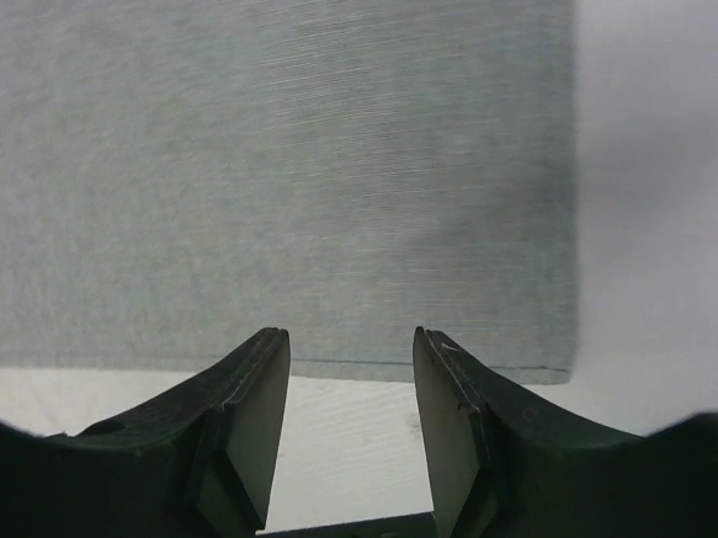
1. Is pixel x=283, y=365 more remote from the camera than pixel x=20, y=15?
No
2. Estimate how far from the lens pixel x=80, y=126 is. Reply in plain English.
That's 22.6 centimeters.
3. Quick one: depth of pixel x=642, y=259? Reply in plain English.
About 19.6 centimeters from the camera.
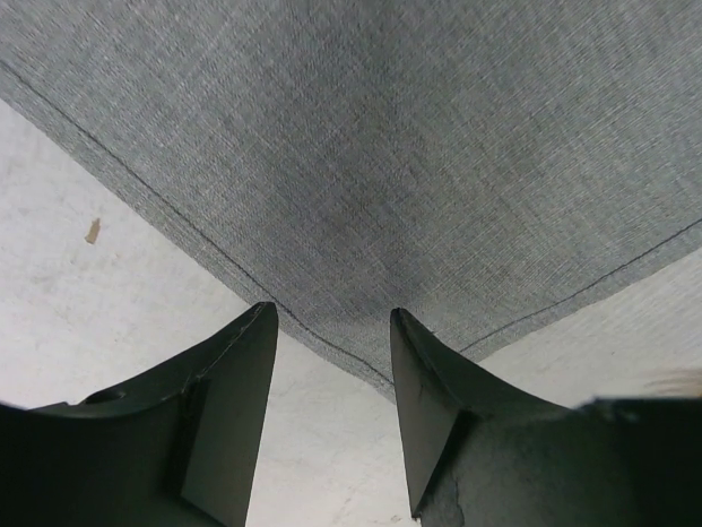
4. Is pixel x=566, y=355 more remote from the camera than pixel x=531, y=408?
Yes
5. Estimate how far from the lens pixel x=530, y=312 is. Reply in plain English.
That's 16.9 centimeters.
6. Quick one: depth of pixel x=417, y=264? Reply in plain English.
About 15.8 centimeters from the camera.
